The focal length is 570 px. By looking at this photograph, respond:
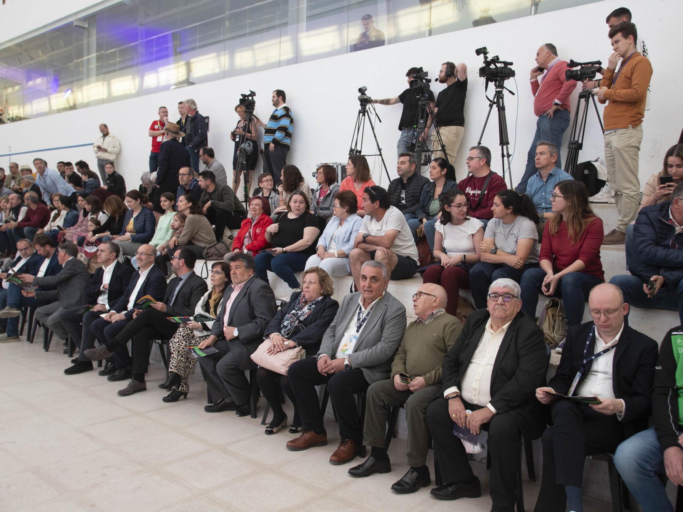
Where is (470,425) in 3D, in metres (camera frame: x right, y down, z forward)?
(0.60, 0.78, 2.62)

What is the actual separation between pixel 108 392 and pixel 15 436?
971mm

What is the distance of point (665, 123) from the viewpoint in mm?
4933

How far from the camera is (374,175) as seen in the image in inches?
280

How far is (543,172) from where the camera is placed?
4.22 metres

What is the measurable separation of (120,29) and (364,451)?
438 inches

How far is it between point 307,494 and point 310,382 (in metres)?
0.78

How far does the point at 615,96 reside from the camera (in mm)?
4280

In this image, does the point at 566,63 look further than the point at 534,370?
Yes

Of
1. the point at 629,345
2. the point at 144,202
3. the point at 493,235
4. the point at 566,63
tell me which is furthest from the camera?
the point at 144,202

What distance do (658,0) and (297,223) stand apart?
12.3 ft

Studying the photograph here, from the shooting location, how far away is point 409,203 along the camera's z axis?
5.19 m

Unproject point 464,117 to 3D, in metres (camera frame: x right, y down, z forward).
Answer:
(1.33, -1.51, 6.18)

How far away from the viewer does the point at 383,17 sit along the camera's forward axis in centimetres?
715

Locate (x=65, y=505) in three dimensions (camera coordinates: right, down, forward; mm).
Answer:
(-1297, 1173, 2712)

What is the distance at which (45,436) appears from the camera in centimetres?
358

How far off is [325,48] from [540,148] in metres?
4.63

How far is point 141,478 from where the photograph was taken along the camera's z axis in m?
2.99

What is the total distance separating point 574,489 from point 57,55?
1452cm

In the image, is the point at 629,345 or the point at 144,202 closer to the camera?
the point at 629,345

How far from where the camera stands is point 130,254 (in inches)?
264

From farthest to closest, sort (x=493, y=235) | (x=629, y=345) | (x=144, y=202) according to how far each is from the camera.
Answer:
(x=144, y=202) → (x=493, y=235) → (x=629, y=345)
